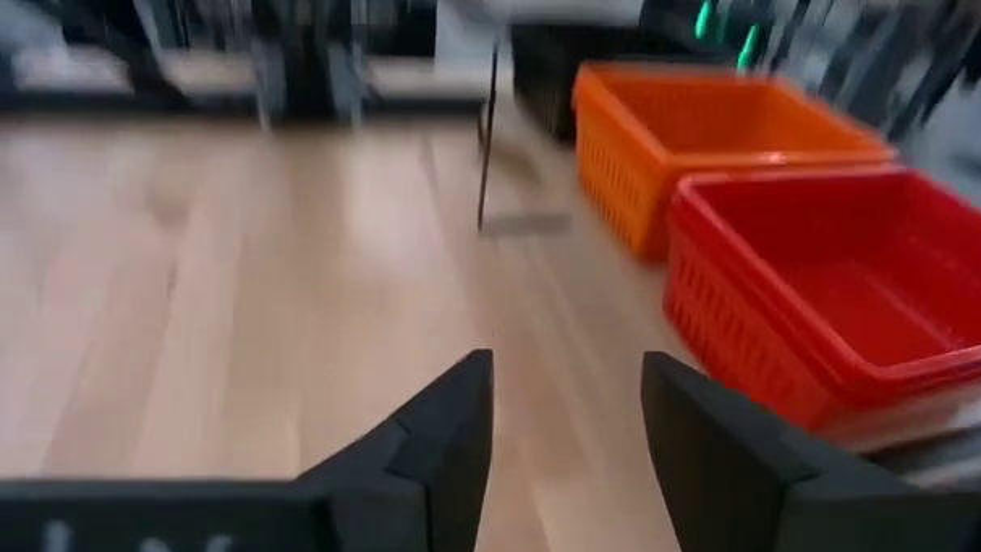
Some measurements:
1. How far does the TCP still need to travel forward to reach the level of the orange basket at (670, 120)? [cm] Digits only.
28.0
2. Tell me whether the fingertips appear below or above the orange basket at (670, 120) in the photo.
below
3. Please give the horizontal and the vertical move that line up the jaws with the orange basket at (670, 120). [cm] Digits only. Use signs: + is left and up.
-9.6, 3.9
